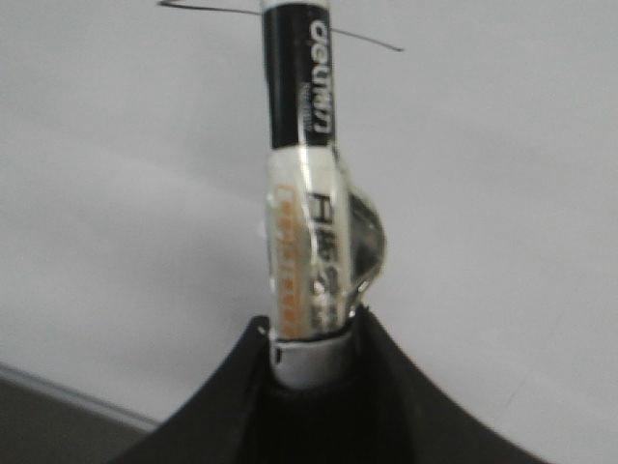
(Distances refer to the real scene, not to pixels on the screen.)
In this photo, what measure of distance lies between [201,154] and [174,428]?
0.517ft

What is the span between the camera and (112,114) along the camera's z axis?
0.213 meters

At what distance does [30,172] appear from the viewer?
239mm

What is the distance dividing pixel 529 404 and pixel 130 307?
22.7cm

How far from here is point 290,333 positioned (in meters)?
0.099

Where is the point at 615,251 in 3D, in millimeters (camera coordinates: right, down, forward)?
(127, 13, 198)

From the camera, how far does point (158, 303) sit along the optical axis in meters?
0.272

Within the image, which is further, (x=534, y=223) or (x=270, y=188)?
(x=534, y=223)

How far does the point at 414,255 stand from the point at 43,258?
205 millimetres

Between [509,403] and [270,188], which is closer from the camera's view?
[270,188]

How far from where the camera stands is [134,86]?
0.669 ft

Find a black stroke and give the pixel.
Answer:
(376,43)

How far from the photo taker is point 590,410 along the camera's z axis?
0.247 m

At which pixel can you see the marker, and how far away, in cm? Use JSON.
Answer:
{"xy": [304, 193], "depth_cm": 9.4}

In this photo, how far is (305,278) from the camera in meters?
0.095

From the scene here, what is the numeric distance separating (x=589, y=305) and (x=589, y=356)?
32 mm

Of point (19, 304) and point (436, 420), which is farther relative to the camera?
point (19, 304)

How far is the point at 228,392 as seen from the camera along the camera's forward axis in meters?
0.080

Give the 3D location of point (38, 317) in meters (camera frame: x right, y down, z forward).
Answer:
(-0.170, 0.061, 0.304)
